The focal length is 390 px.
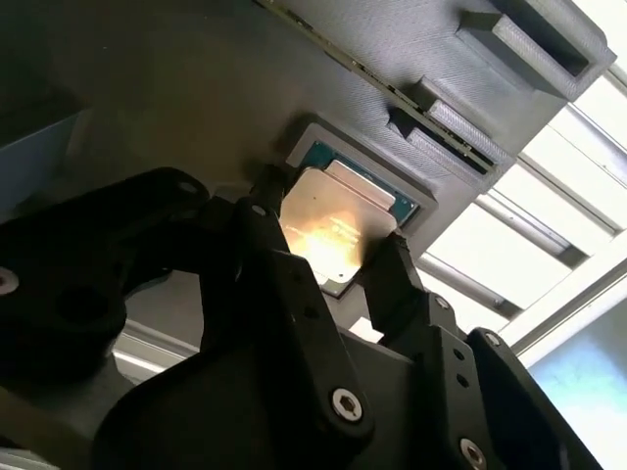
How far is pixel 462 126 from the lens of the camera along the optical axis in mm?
121

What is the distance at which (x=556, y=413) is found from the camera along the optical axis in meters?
0.090

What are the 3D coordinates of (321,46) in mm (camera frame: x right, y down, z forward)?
(3, -61, 125)

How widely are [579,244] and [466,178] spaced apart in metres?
0.091

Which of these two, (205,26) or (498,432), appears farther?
(205,26)

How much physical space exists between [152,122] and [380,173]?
0.279 ft

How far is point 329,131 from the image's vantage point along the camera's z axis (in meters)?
0.134

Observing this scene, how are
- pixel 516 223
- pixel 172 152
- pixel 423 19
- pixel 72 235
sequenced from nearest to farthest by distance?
pixel 72 235 → pixel 423 19 → pixel 172 152 → pixel 516 223

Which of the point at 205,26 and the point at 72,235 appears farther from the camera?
the point at 205,26

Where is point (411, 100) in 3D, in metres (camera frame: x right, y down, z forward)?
(0.033, -0.045, 0.129)

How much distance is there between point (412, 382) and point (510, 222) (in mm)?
116

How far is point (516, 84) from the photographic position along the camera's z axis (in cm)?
13.2

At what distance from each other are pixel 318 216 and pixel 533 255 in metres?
0.111

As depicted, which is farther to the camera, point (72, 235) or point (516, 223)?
point (516, 223)

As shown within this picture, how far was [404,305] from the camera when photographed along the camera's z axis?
12.5 centimetres

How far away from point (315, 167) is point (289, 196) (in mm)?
14

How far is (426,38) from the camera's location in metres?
0.126

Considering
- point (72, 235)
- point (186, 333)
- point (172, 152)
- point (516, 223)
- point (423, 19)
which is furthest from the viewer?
point (186, 333)

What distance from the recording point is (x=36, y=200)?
0.508ft

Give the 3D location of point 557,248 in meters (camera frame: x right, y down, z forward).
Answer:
(0.116, 0.007, 0.181)

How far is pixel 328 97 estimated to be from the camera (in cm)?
13.6

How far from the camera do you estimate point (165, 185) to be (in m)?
0.103

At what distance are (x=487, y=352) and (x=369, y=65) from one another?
0.097 meters
